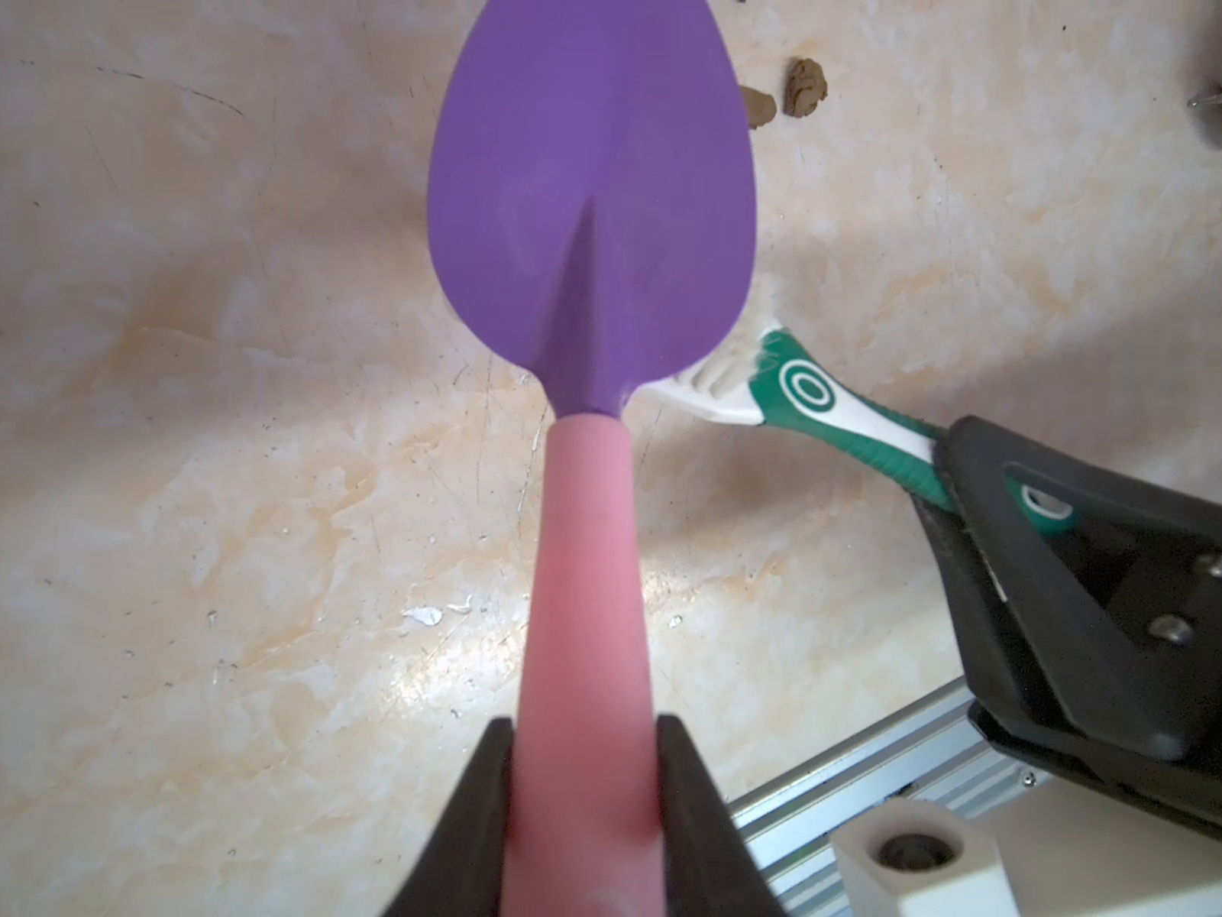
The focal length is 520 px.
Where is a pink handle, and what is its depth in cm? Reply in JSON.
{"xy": [585, 842], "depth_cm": 6.6}
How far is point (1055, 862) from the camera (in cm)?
12.6
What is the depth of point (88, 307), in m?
0.194
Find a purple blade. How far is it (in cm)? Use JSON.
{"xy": [590, 205], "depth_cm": 11.6}
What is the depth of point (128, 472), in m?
0.202
